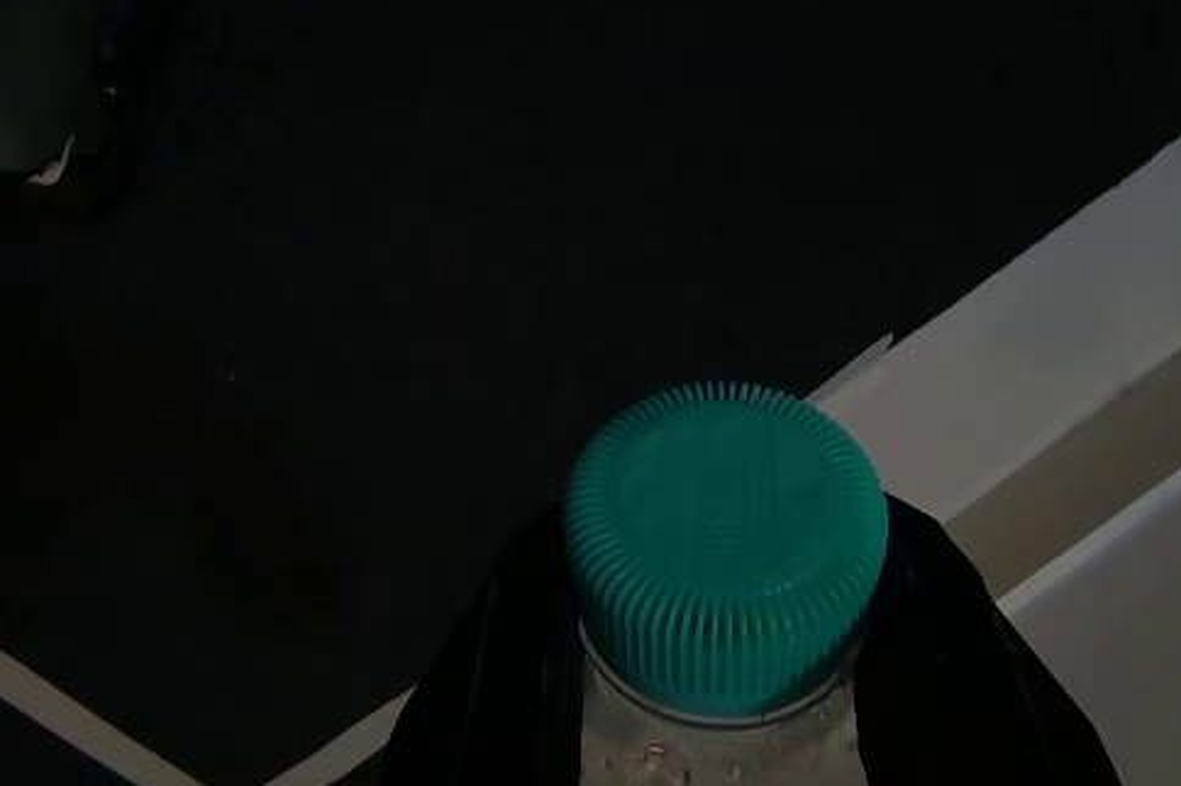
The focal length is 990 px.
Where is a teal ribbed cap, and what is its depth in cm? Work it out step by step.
Pixel: (725, 508)
Opposite edges: (727, 384), (727, 716)
Size in pixels = 716 − 384 = 332 px
Physical size ≈ 3.0 cm
Depth = focal length × physical size / size in pixels = 990 × 3.0 / 332 = 8.9 cm
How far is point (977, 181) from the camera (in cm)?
58.6
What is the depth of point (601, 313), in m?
0.568
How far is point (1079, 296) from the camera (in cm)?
62.2
